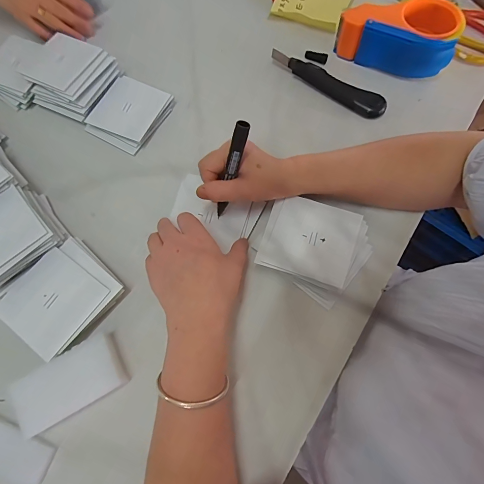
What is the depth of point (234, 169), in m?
0.325
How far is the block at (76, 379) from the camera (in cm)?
31.6
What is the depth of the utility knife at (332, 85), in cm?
45.2
